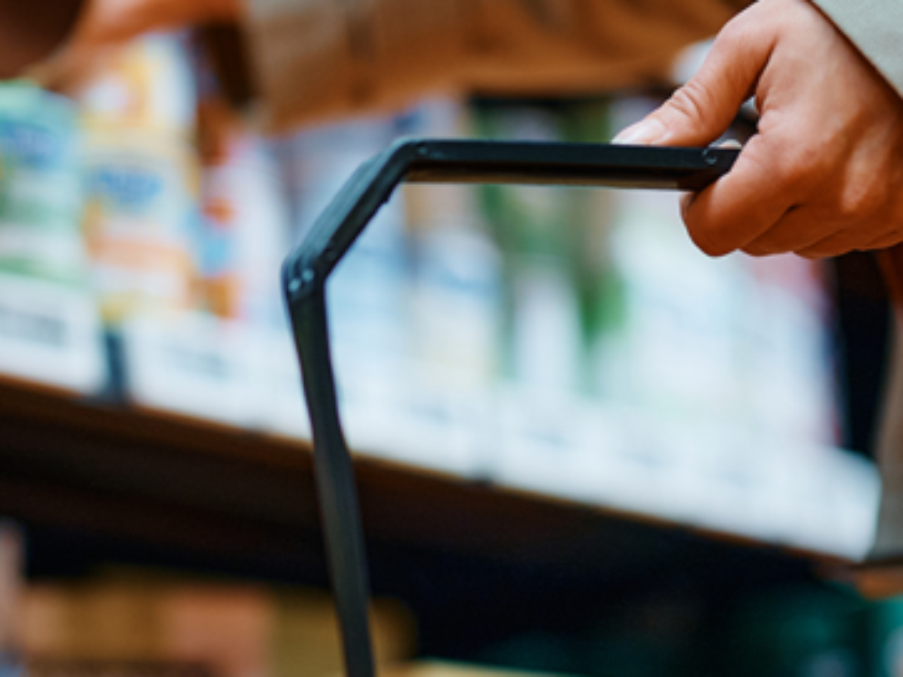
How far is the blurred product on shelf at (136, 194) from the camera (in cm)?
183.0
